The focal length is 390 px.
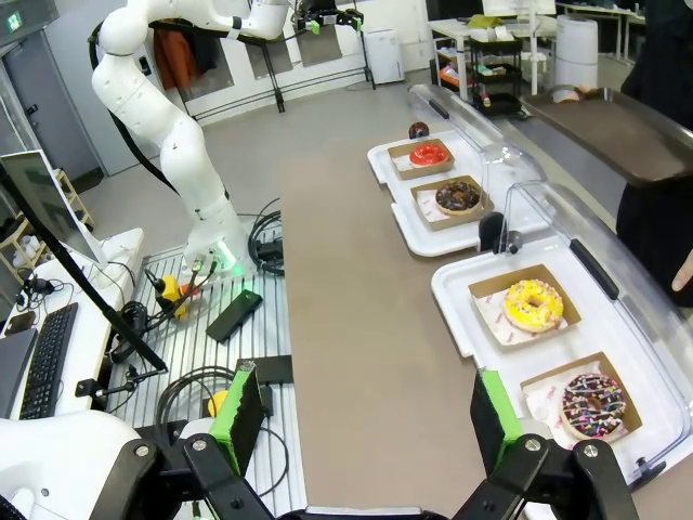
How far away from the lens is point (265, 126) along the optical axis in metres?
3.635

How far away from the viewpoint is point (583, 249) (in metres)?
0.395

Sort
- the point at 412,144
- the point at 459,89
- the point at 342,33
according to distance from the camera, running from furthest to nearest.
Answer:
1. the point at 342,33
2. the point at 459,89
3. the point at 412,144

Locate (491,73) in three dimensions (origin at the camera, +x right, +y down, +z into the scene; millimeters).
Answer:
(1111, -1517, 2646)

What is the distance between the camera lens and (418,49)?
154.76 inches

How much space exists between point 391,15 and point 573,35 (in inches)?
80.39

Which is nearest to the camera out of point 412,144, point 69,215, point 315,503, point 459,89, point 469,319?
point 315,503

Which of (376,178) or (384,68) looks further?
(384,68)

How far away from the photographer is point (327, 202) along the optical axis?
3.029 feet

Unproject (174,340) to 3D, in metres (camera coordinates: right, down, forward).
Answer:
(-0.423, 0.176, 0.890)

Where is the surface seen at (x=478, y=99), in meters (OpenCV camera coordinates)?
(1.061, -1.381, 2.874)

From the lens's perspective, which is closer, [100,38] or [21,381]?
[100,38]

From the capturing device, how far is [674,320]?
0.334 metres

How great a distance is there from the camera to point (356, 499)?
17.34 inches

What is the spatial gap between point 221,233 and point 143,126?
1.120 feet

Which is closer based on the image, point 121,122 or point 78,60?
point 121,122

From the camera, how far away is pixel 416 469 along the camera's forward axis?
1.499 ft

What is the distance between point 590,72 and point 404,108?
170.6cm

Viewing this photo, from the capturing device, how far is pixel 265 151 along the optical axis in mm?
3199

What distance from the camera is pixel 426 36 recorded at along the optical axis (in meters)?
3.834

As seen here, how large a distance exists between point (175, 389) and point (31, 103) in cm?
463.9

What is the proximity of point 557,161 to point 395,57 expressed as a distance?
86.34 inches

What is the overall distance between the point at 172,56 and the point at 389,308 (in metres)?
4.013
